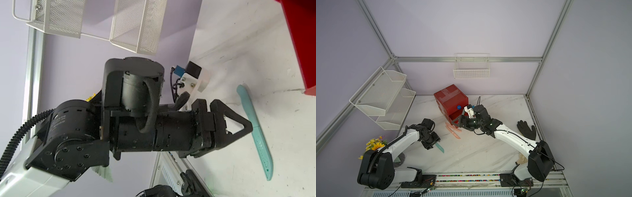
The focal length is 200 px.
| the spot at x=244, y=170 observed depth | 359 mm |
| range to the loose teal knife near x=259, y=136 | 331 mm |
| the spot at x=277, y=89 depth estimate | 311 mm |
